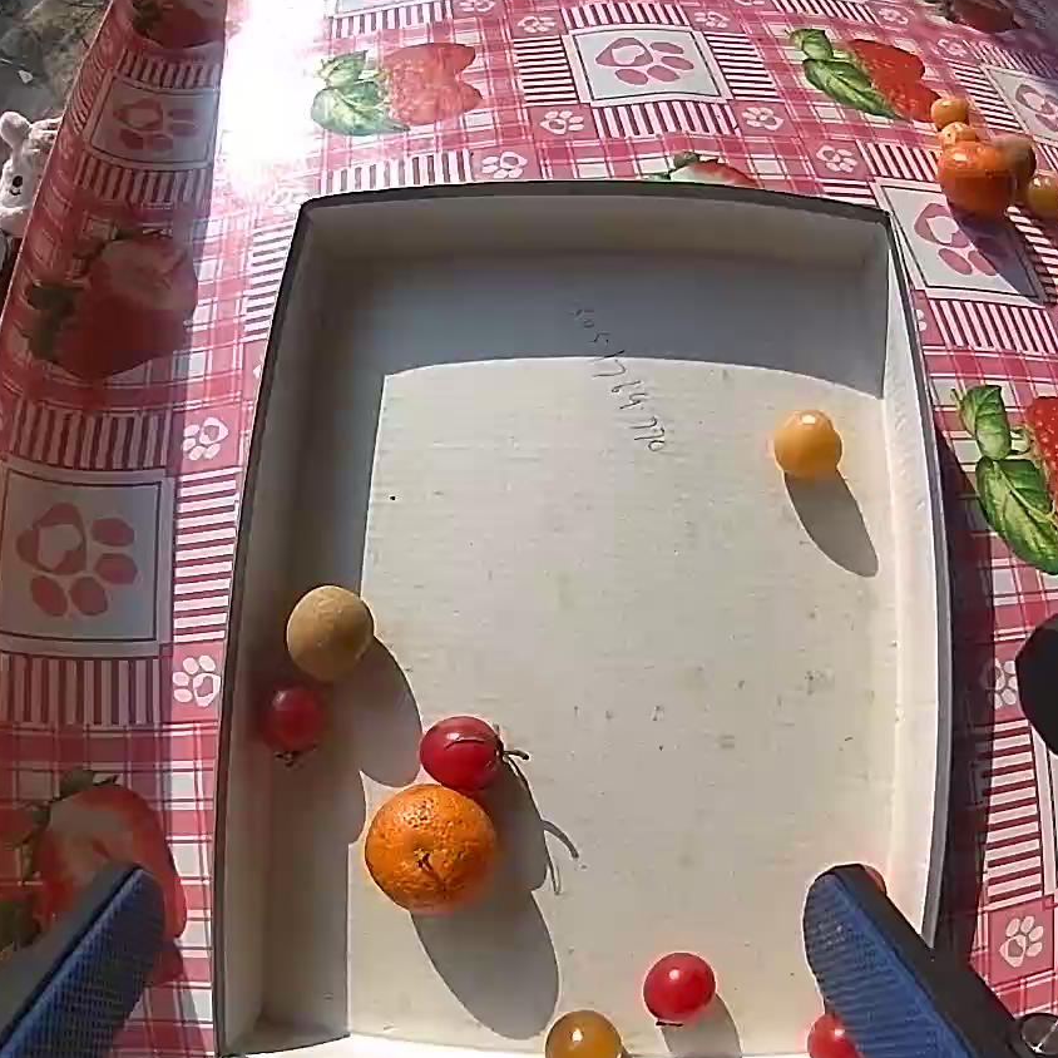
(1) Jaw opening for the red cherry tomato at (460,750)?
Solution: 24mm
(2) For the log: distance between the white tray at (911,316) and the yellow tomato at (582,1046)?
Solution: 250mm
